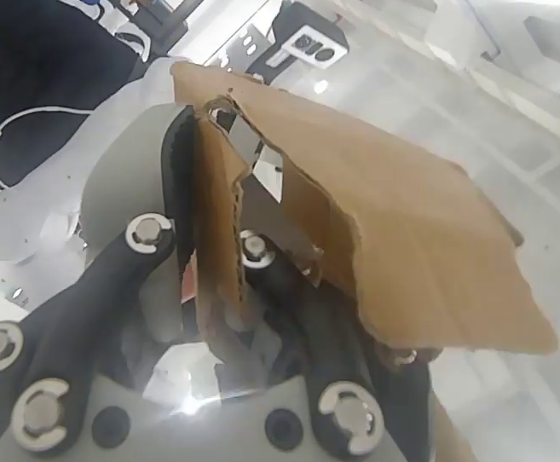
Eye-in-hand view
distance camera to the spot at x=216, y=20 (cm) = 655.3
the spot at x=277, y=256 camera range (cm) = 9.7
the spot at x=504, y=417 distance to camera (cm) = 465.1
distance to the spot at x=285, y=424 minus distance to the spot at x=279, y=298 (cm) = -2.2
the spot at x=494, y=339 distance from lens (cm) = 8.9
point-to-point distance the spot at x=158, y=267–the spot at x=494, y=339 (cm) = 6.8
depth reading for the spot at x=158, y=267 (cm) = 9.2
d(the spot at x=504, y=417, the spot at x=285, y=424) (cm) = 534.2
